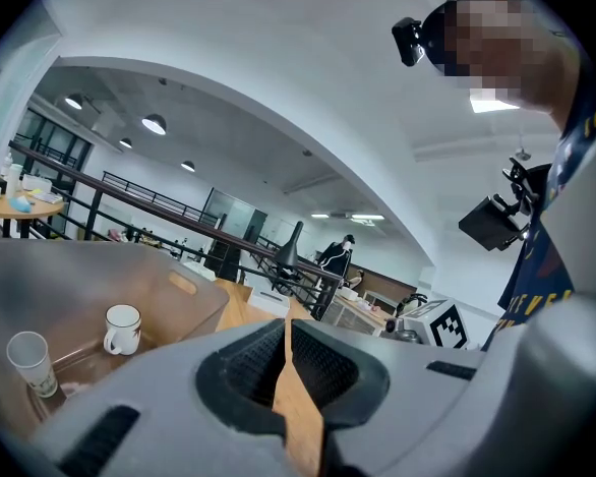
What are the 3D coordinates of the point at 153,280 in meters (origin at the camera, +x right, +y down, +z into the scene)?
(-0.318, 0.091, 0.248)

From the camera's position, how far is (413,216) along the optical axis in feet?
7.924

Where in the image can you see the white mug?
(121, 330)

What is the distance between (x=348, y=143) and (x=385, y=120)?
3.430ft

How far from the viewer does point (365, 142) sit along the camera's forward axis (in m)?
1.708

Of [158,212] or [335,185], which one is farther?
[335,185]

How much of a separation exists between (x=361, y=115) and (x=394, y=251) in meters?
4.204

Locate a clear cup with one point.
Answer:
(31, 360)

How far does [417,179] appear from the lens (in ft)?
7.847

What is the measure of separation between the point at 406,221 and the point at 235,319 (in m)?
2.765

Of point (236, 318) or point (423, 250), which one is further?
point (423, 250)

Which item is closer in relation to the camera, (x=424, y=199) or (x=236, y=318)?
(x=236, y=318)

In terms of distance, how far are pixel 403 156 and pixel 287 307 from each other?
2836 mm

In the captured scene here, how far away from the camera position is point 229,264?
1200mm

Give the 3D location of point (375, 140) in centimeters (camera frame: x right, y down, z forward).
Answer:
(107.7, -133.7, 180.5)

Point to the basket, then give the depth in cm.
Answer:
[182,297], 25.5 cm

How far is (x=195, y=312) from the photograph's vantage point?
251mm

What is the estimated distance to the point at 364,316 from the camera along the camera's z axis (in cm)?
151.7

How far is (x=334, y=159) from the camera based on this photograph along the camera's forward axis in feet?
5.026

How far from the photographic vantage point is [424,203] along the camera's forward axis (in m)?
2.637
